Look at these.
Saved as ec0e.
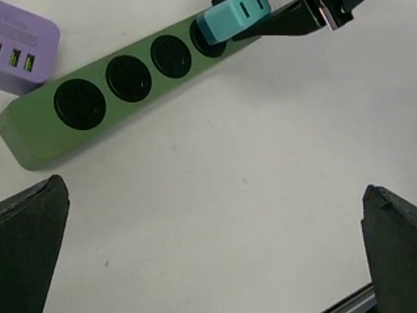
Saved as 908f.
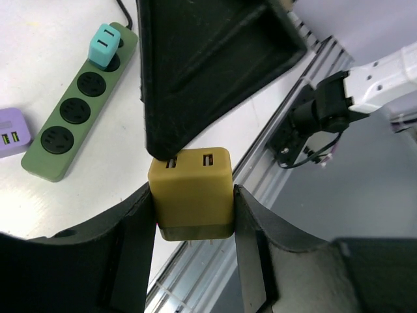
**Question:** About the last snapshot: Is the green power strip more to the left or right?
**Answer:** left

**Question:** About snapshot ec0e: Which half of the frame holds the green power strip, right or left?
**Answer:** left

